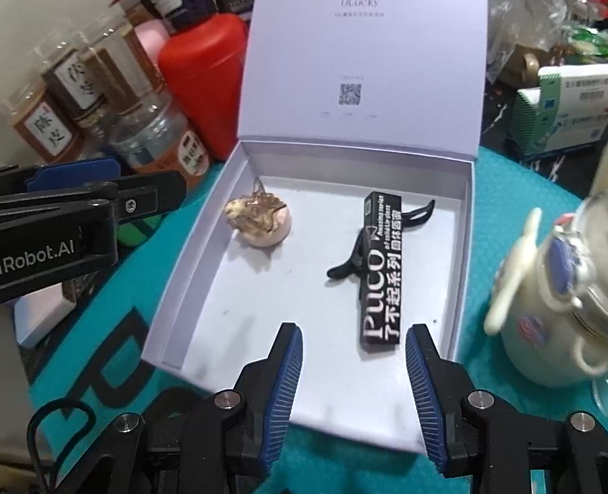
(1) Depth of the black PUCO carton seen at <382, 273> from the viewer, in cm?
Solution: approximately 25.2 cm
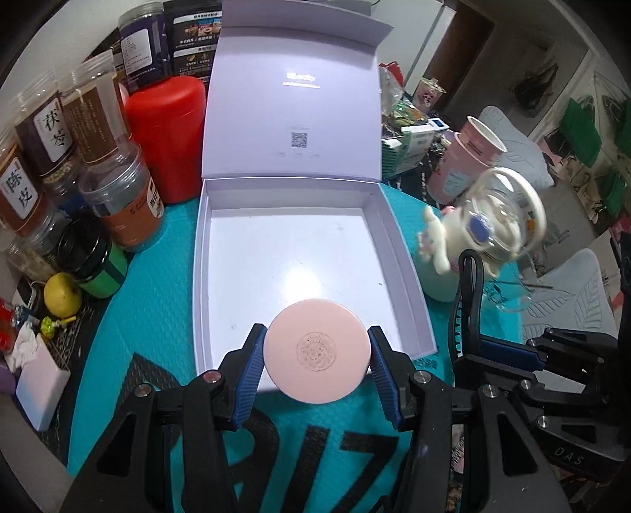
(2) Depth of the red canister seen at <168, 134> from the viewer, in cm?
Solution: approximately 19.5 cm
